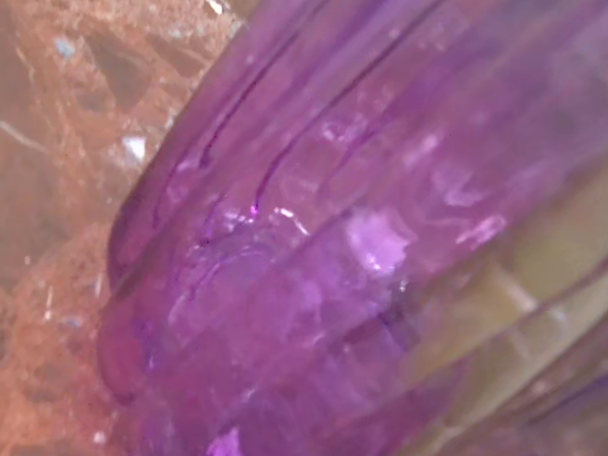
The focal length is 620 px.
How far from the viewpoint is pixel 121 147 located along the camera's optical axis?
151 millimetres

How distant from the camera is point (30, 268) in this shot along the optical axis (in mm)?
126

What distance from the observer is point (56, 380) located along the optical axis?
0.12 metres

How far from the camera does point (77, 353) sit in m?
0.12

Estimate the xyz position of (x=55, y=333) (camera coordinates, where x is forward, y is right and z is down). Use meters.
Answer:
(0.121, -0.051, 0.020)

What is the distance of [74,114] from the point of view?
149mm

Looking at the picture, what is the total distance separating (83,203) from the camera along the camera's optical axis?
13.9 centimetres

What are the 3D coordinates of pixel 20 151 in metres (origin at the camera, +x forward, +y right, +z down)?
(0.137, -0.064, -0.016)

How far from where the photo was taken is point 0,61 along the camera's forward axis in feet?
0.48

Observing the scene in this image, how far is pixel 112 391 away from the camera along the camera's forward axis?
0.12 metres

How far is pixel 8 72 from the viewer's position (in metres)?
0.15
